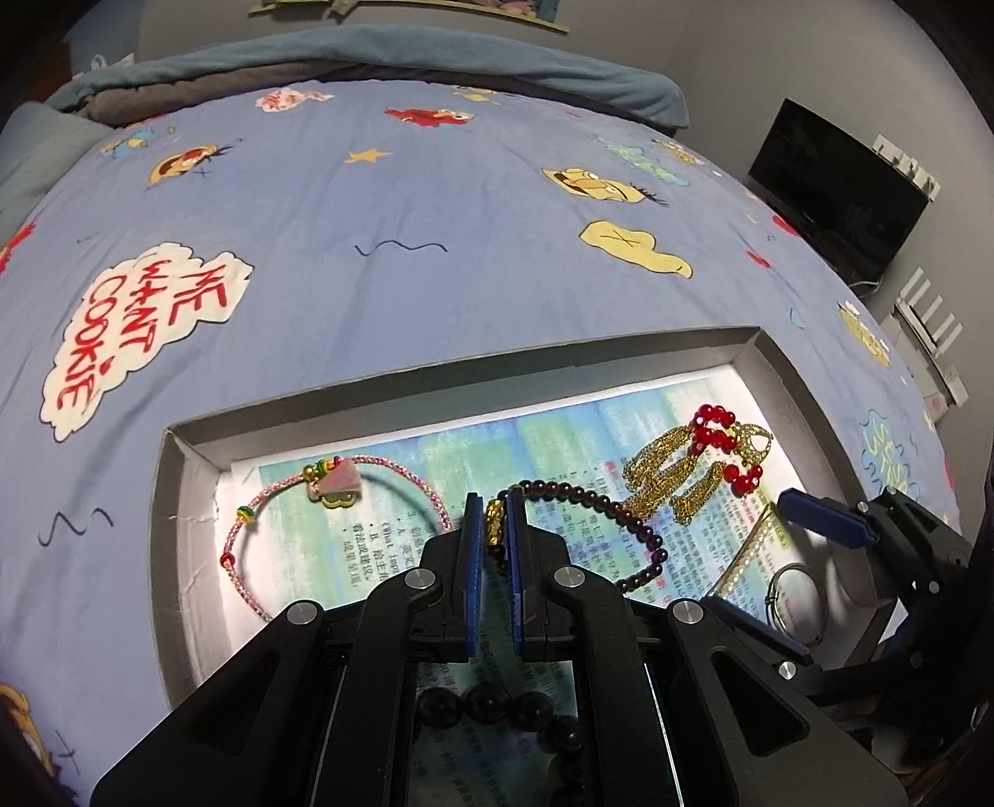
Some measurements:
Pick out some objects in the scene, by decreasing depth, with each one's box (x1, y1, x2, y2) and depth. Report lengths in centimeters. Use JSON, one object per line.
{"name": "gold chain tassel jewelry", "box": [622, 426, 693, 489], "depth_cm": 16.1}
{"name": "gold chain tassel jewelry", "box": [623, 456, 698, 520], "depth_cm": 15.2}
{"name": "gold chain tassel jewelry", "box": [669, 461, 726, 526], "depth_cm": 15.0}
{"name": "black bead bracelet", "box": [491, 480, 668, 593], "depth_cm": 14.2}
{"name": "gray cardboard box", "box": [150, 328, 890, 707], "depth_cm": 11.6}
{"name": "printed paper sheet", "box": [232, 367, 800, 807], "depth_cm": 11.2}
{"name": "pink braided bracelet", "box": [220, 455, 453, 622], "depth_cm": 10.8}
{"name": "black bead bracelet", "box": [415, 682, 583, 807], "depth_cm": 9.0}

